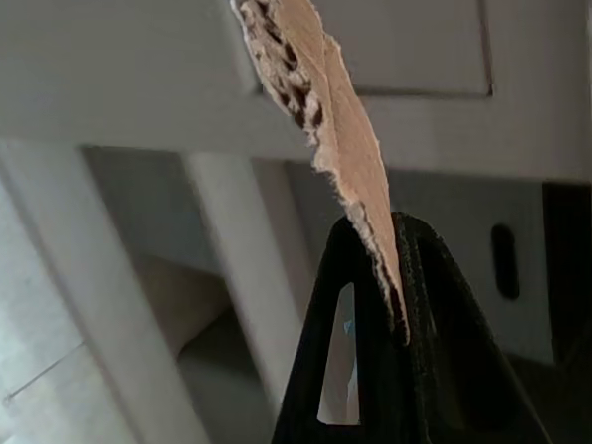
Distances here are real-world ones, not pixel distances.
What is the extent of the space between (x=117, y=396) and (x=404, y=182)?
71.4 cm

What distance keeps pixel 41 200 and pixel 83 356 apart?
26.7 cm

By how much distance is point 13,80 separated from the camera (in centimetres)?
70.1

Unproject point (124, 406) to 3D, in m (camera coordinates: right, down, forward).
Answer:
(-0.286, 0.310, 1.087)

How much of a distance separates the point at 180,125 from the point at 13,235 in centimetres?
49.8

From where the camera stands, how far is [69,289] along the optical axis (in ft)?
3.220

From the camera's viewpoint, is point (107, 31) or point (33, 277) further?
point (33, 277)

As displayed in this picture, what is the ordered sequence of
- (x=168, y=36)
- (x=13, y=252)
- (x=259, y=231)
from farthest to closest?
1. (x=13, y=252)
2. (x=259, y=231)
3. (x=168, y=36)

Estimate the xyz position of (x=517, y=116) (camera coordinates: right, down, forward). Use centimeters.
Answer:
(12.3, -5.9, 35.8)

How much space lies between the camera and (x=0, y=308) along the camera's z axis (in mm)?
941

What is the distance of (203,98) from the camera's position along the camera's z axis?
527 millimetres

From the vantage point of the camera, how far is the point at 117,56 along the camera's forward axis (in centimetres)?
56.7

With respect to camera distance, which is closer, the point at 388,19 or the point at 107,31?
the point at 388,19

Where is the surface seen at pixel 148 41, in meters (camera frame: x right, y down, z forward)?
(-0.116, -0.143, 0.531)

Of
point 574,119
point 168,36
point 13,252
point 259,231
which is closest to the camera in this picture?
point 574,119

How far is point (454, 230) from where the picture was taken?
0.567 m

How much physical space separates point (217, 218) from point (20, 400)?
1.752 ft

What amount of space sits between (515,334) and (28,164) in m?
0.684

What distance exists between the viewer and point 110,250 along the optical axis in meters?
1.023

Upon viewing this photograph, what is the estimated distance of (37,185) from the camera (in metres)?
0.930

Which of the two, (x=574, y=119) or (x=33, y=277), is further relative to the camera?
(x=33, y=277)

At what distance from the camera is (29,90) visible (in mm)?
691

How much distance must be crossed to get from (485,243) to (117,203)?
1.925ft
